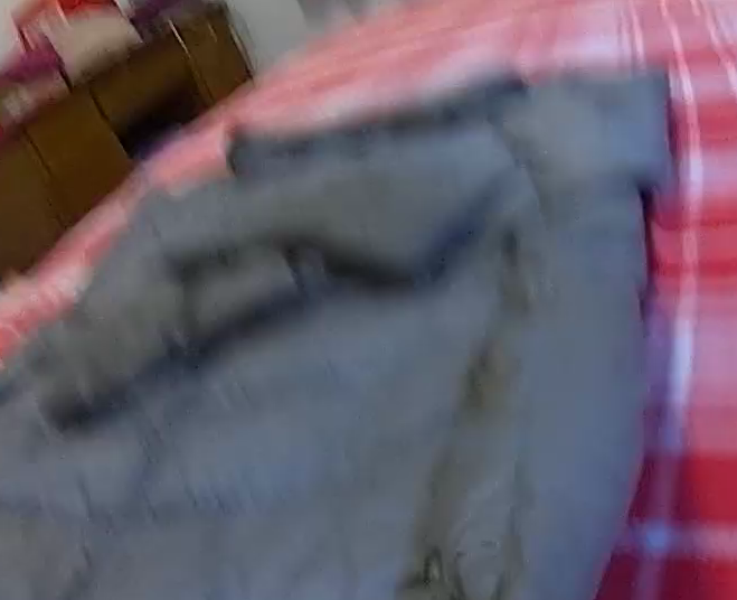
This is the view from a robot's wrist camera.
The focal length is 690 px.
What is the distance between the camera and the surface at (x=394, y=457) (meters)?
0.207 meters
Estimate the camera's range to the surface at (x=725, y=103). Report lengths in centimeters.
40.9 centimeters
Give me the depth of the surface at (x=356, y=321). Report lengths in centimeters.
27.7 centimeters
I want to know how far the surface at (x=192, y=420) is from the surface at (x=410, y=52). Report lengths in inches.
29.5 inches
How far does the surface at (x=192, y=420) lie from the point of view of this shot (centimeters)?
26.3 centimeters
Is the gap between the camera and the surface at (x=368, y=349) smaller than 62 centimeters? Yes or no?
yes
